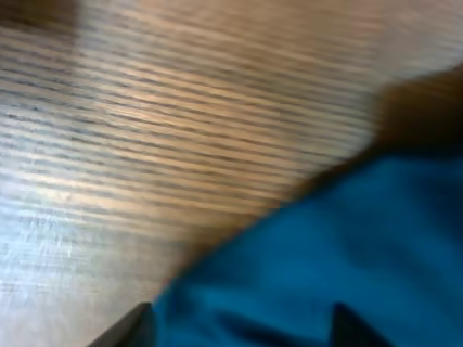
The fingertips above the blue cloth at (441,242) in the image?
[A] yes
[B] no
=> [B] no
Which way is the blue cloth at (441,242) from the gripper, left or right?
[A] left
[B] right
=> [B] right
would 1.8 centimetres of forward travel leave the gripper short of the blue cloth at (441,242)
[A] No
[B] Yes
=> [B] Yes
